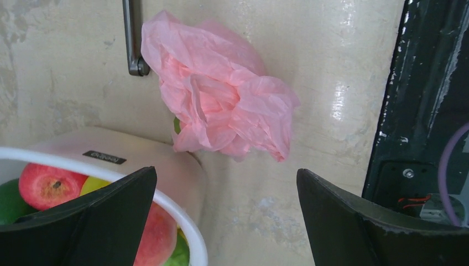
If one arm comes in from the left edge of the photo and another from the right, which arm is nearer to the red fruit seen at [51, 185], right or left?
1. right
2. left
2

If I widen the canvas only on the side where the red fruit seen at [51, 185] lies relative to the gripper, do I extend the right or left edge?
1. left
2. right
1

